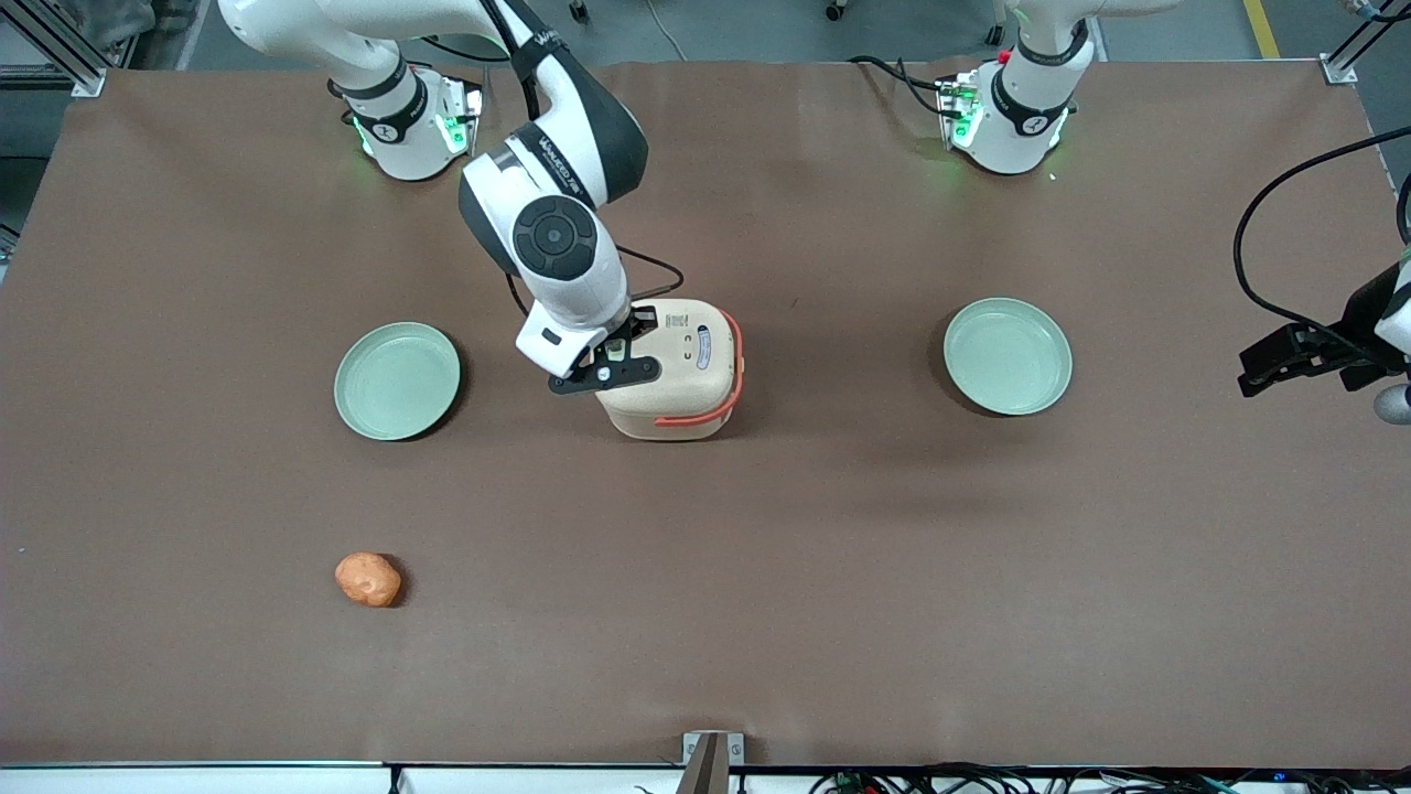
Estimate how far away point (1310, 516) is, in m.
1.057
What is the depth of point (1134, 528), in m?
1.059
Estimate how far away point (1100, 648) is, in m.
1.000
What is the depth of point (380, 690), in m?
1.001
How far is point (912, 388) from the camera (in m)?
1.142
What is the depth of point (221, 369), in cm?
117.7
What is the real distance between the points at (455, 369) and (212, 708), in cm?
56.9
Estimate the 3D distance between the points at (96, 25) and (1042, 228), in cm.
279.9
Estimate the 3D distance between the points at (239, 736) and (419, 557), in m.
0.318
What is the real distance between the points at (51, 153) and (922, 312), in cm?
157.7
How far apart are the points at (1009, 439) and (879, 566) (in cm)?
28.3
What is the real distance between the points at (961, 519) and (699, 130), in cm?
80.4
